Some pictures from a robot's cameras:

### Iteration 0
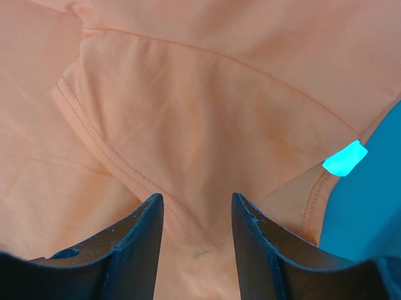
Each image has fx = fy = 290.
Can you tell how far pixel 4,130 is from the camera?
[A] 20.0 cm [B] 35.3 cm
A
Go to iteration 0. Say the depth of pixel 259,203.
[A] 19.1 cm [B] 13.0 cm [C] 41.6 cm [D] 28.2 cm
A

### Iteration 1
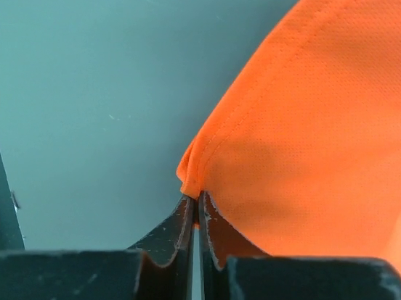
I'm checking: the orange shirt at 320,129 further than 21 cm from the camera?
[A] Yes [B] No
B
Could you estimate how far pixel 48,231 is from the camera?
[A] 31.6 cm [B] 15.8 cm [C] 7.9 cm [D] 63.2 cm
B
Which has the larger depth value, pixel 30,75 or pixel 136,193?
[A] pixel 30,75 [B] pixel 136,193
B

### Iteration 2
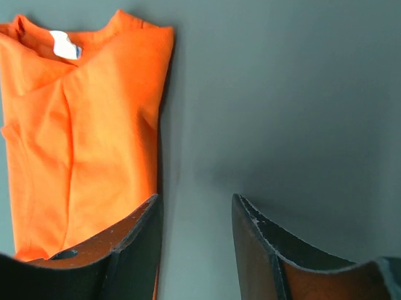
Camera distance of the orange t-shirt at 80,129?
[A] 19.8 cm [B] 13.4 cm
A
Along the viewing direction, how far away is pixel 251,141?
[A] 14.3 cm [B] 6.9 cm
A
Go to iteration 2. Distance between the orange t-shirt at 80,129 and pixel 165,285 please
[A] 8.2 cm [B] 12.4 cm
B
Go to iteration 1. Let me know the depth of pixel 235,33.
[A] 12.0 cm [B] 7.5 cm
A
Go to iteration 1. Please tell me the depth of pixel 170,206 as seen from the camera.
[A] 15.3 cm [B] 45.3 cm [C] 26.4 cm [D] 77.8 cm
A
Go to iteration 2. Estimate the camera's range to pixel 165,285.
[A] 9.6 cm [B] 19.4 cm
B
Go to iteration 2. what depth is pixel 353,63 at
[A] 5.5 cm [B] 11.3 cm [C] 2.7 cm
B
